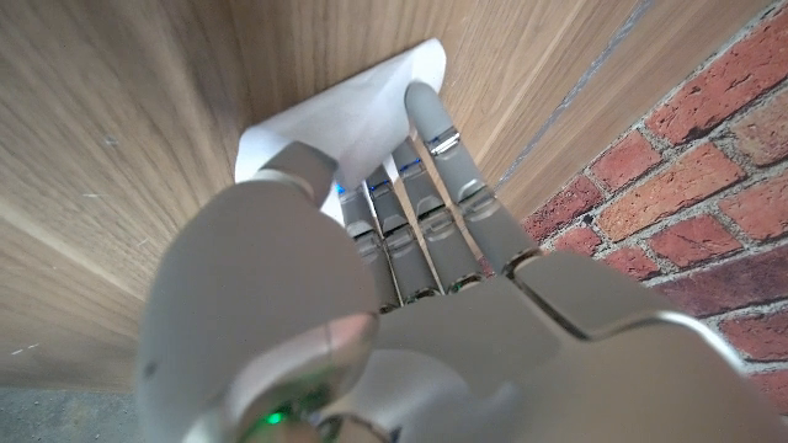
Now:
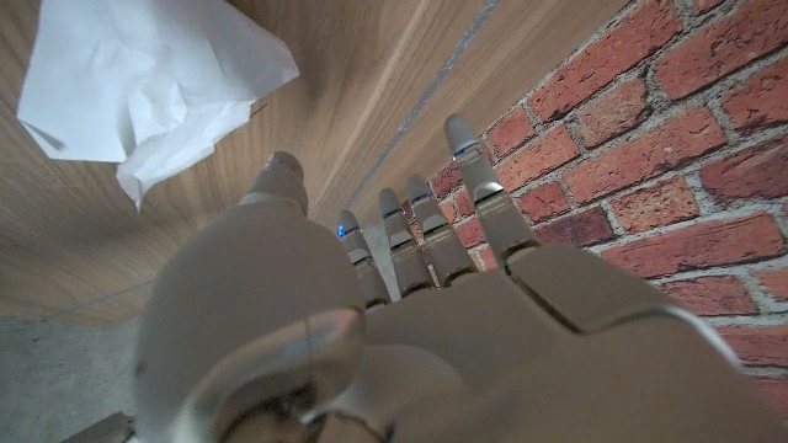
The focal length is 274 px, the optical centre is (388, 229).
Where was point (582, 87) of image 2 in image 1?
[734, 94]
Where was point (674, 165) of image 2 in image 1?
out of view
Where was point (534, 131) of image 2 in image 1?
[662, 156]
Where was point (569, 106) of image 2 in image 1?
[715, 120]
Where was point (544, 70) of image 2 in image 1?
[670, 85]
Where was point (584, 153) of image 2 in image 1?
[754, 173]
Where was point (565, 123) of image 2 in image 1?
[713, 141]
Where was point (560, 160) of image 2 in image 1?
[713, 187]
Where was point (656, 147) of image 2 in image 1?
out of view
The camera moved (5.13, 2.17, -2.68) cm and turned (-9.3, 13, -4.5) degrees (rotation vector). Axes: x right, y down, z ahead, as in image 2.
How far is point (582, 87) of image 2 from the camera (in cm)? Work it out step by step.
Same point in image 1: (734, 94)
Lens distortion: small, but non-square pixels can throw off triangulation
Depth ≈ 42.1 cm
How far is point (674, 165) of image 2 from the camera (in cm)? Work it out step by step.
Same point in image 1: out of view, so can't triangulate
Depth ≈ 37.0 cm
